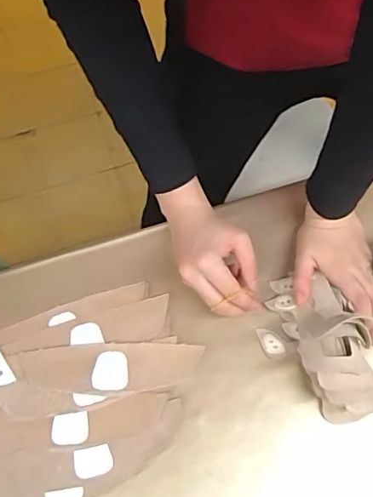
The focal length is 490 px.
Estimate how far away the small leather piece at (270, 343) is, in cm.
51.7
